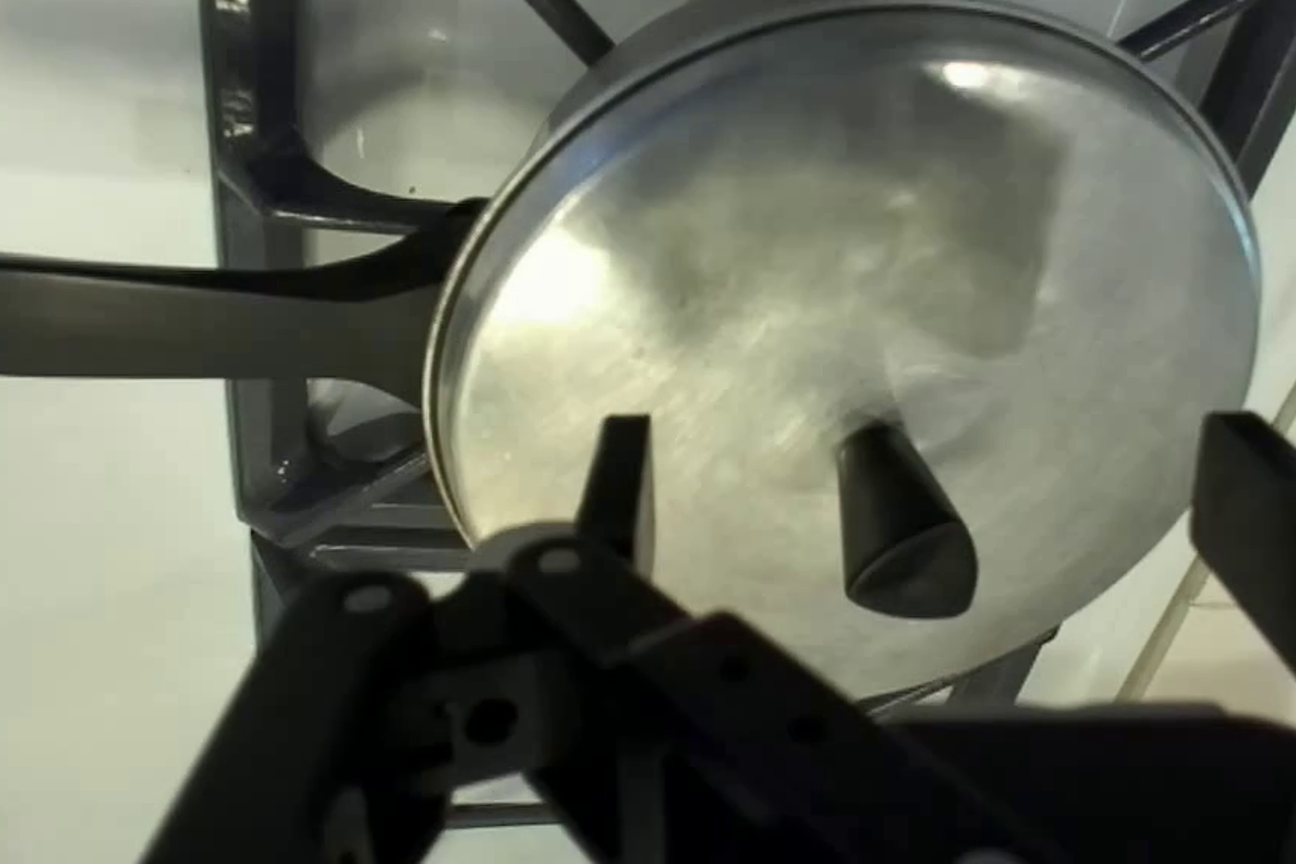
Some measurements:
Would the knob appear on the right or left if this photo were shown unmirrored?

right

Of right or left, which half of the picture contains the knob?

right

If the photo were flipped upside down, which of the silver lid or the knob would end up nearer the bottom edge?

the silver lid

